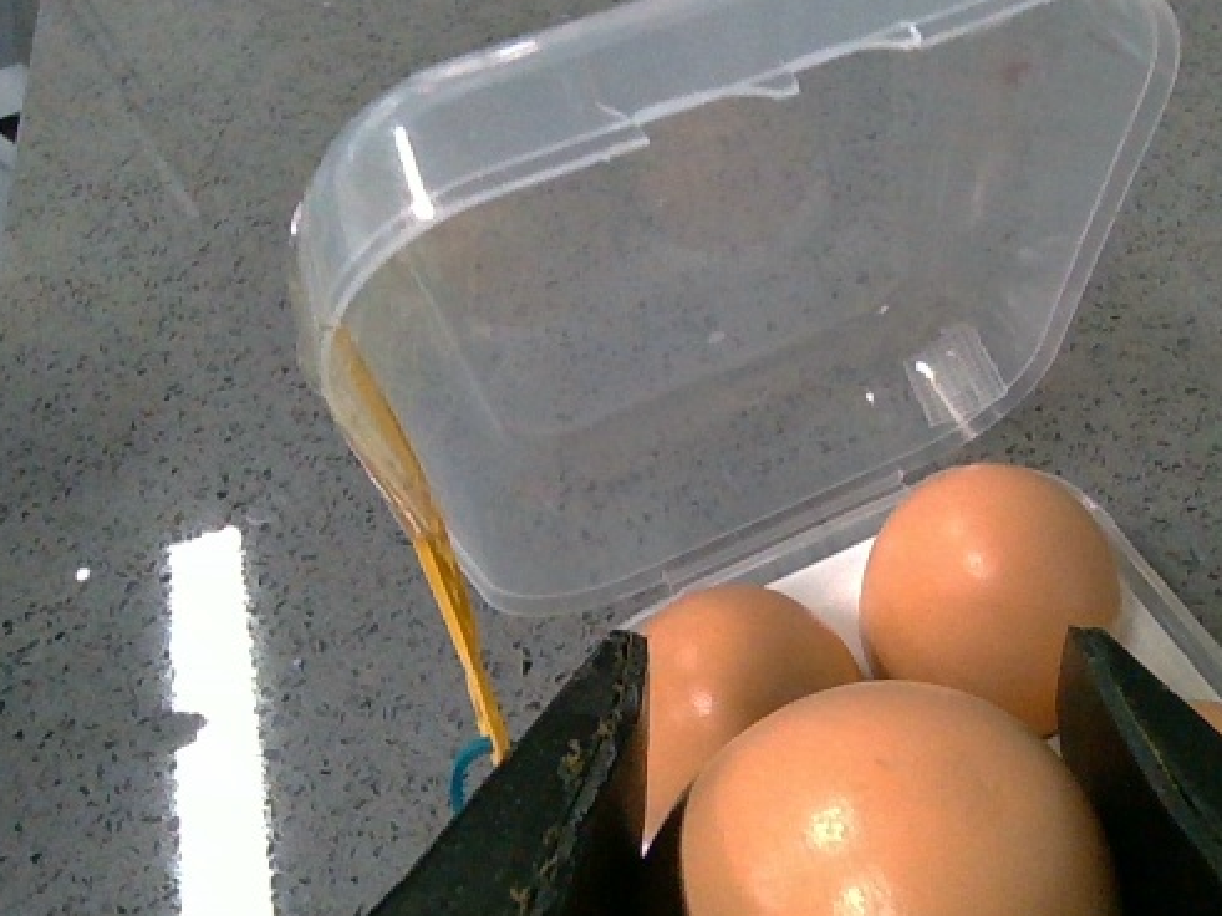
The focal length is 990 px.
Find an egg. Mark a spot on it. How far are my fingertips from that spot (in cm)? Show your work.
Where the fingertips would meet: pixel (829, 665), depth ≈ 10.0 cm
Egg: pixel (899, 864), depth ≈ 7.2 cm
Ahead = object depth − fingertip depth = 7.2 − 10.0 = -2.8 cm
Right of the fingertips ≈ 0.3 cm
Down from the fingertips ≈ 0.8 cm
Straight-line distance = √(ahead² + right² + down²) = √((-2.8)² + 0.3² + 0.8²) = 2.9 cm
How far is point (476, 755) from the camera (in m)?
0.20
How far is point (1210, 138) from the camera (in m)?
0.30
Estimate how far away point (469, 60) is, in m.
0.09
